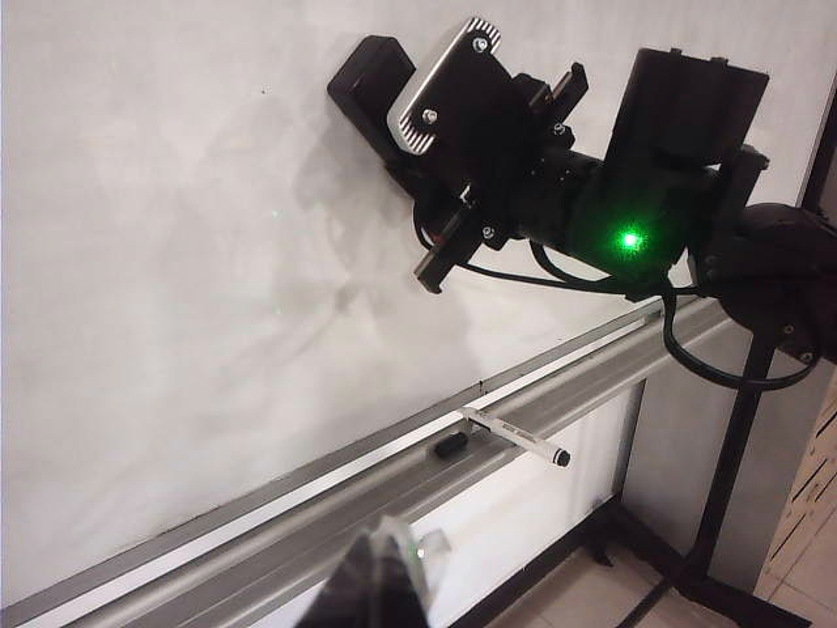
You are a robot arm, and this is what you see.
remaining fingertip advance to the glossy whiteboard at (170, 261) - 258 millimeters
remaining fingertip advance to the black eraser at (370, 73) - 321 millimeters
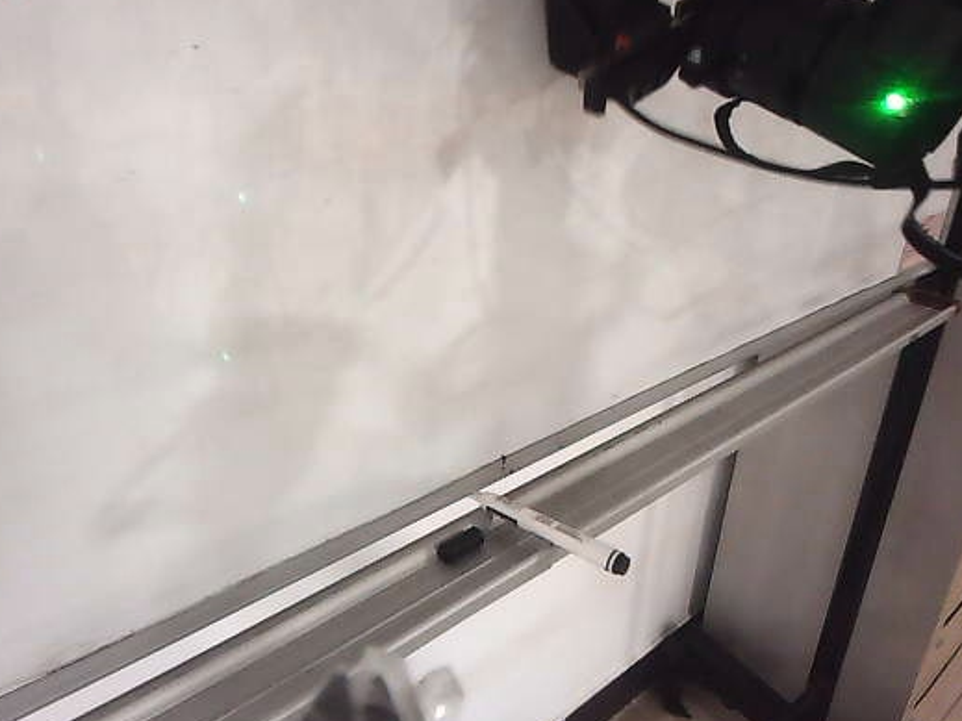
remaining fingertip advance to the whiteboard at (195, 251) - 298 millimeters
